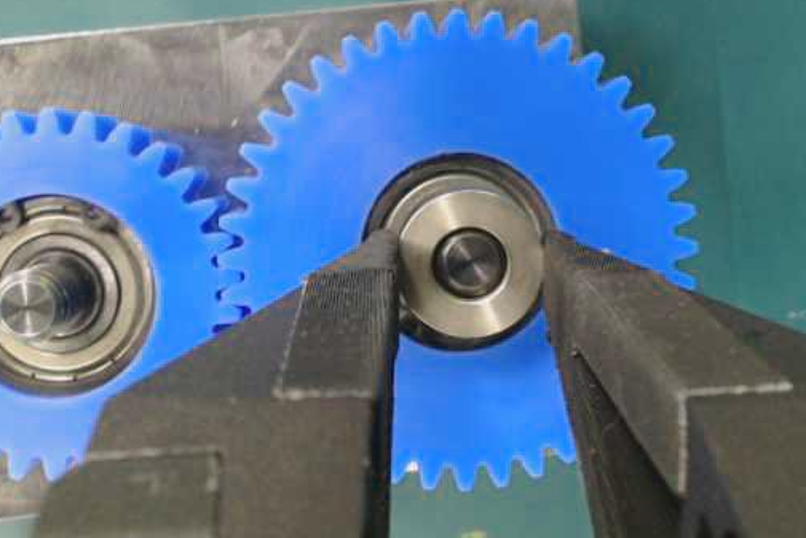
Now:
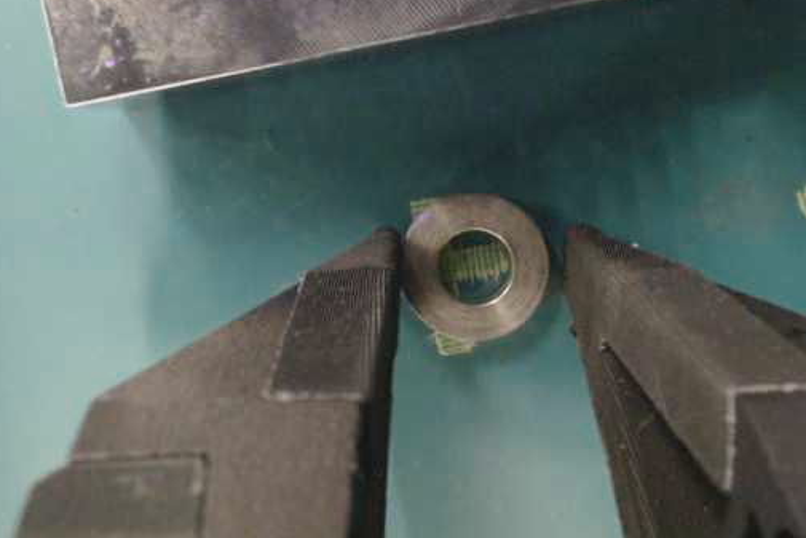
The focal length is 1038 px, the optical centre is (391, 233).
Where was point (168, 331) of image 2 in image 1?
out of view
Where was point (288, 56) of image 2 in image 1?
hidden
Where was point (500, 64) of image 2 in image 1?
hidden
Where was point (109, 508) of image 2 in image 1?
on the gripper
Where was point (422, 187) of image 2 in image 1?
out of view
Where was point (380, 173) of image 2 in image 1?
out of view
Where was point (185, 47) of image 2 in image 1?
[7, 495]
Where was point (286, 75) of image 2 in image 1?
hidden
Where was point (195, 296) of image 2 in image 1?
out of view
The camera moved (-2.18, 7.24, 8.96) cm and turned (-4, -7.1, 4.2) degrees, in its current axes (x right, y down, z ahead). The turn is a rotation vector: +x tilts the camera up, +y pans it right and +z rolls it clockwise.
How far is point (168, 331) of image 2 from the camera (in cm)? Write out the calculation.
In image 1: out of view, so can't triangulate
Estimated depth: about 17.6 cm
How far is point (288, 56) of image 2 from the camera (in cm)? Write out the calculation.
In image 1: hidden, so can't triangulate
Estimated depth: about 14.8 cm
